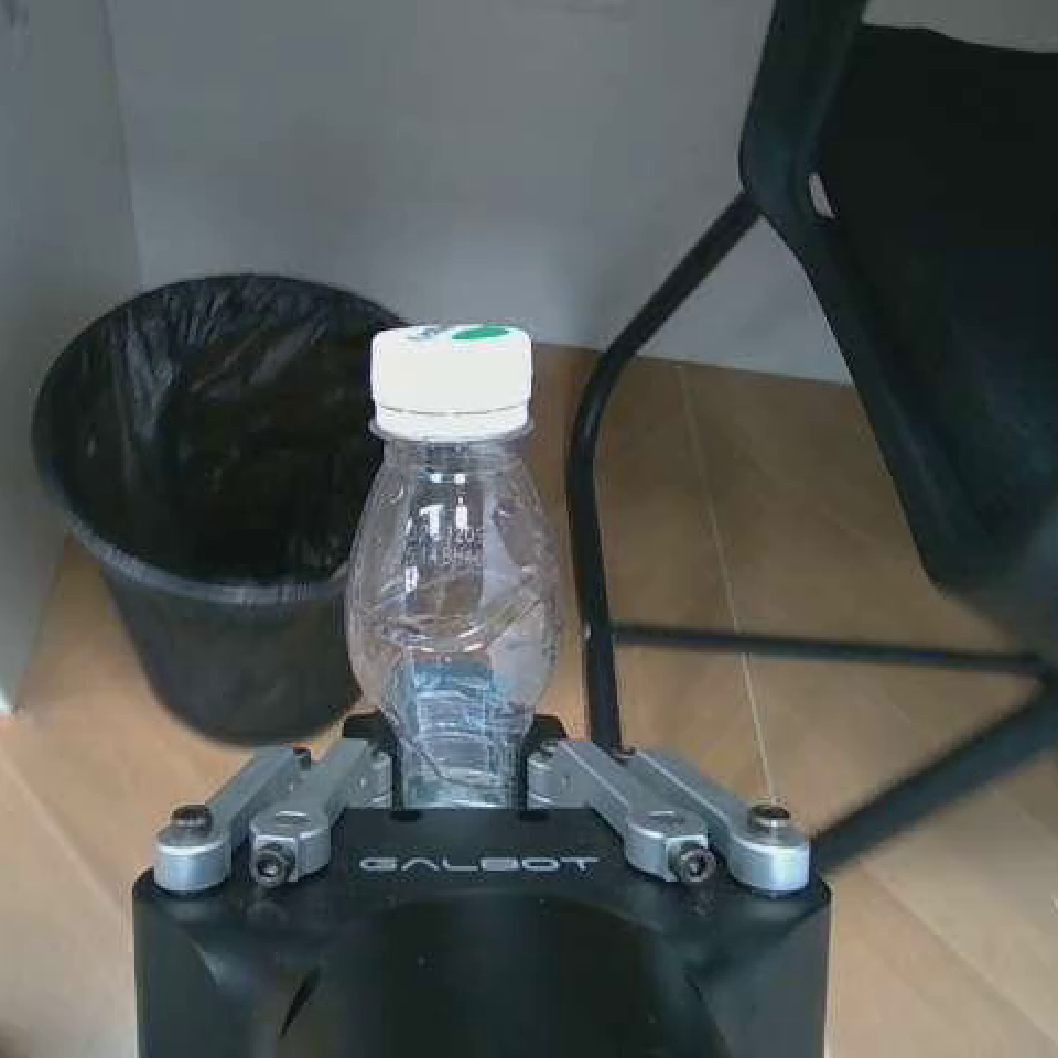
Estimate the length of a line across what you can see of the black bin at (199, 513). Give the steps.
Physical size ≈ 29.9 cm
Edges: (176, 713), (228, 277)
Size in pixels = √((228 - 176)² + (713 - 277)²) = 439 px
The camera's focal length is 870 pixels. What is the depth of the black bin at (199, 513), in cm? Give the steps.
Distance from the camera = focal length × physical size / size in pixels = 870 × 29.9 / 439 = 59.3 cm
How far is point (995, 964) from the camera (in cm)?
59.3
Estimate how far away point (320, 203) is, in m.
0.842
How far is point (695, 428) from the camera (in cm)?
91.4
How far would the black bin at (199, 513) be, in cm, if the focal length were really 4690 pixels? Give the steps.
Distance from the camera = focal length × physical size / size in pixels = 4690 × 29.9 / 439 = 319.4 cm
